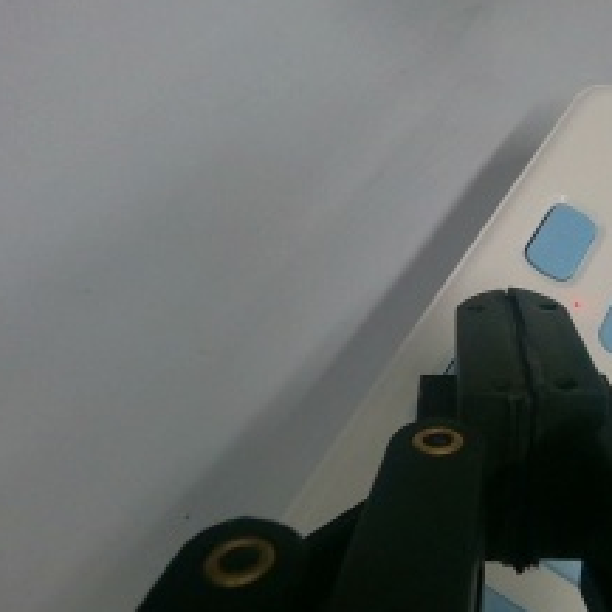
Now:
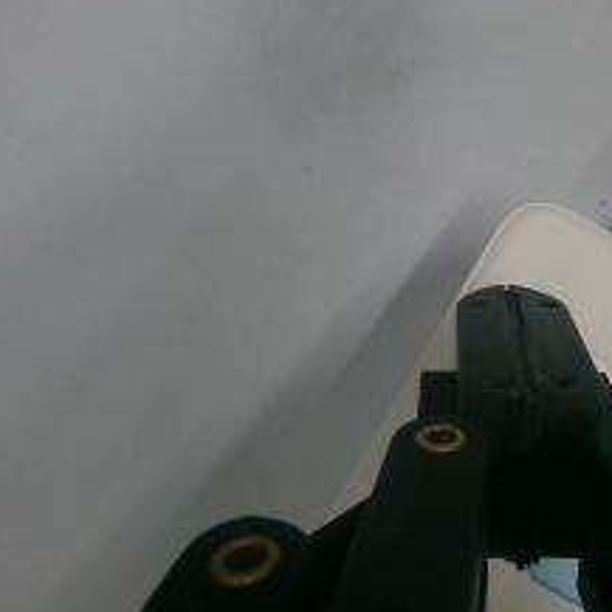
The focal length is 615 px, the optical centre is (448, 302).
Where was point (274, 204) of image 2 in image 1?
[377, 97]
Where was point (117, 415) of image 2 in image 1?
[250, 243]
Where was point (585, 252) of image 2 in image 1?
out of view
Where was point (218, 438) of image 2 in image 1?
[332, 267]
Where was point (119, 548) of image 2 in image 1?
[252, 341]
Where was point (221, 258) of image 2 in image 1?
[334, 133]
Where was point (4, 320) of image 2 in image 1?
[161, 165]
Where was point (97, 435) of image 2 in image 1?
[234, 257]
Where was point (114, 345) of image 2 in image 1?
[248, 191]
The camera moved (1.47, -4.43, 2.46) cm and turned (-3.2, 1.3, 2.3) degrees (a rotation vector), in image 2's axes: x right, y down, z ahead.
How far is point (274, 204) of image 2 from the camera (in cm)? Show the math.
In image 1: (377, 97)
Lens distortion: small
Without the rotation = (377, 97) rotated by (3.2, -1.3, -2.3) degrees = (352, 61)
Parallax in y = 61 − 204 = -143 px
Pixels from centre = 61 − 302 = -241 px
Depth = (focal length × move down − pixels from centre × move ahead) ÷ parallax = (615 × (-4.43) − (-241) × 2.46) ÷ (-143) = (-2724.45 − (-592.86)) ÷ (-143) = -2131.59 ÷ (-143) = 14.9 cm
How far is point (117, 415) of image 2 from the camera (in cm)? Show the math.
In image 1: (250, 243)
Lens distortion: small
Without the rotation = (250, 243) rotated by (3.2, -1.3, -2.3) degrees = (230, 216)
Parallax in y = 216 − 415 = -199 px
Pixels from centre = 216 − 302 = -86 px
Depth = (focal length × move down − pixels from centre × move ahead) ÷ parallax = (615 × (-4.43) − (-86) × 2.46) ÷ (-199) = (-2724.45 − (-211.56)) ÷ (-199) = -2512.89 ÷ (-199) = 12.6 cm
